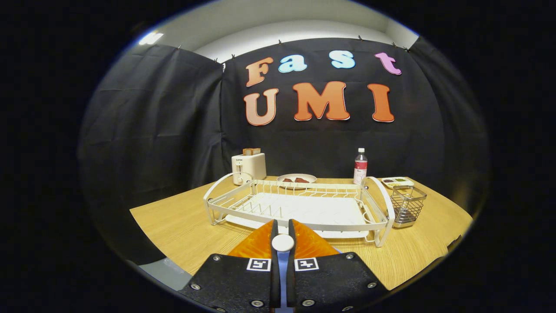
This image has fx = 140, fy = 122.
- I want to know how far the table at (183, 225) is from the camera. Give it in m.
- around 0.275m
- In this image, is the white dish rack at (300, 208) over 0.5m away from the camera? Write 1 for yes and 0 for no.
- 0
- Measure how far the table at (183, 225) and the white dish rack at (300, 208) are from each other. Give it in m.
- around 0.342m
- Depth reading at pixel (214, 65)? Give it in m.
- around 1.007m
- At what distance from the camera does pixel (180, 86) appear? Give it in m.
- around 0.766m
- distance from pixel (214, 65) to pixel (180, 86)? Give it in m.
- around 0.509m
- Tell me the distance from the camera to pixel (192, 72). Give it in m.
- around 0.820m
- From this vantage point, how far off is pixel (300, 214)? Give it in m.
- around 0.360m
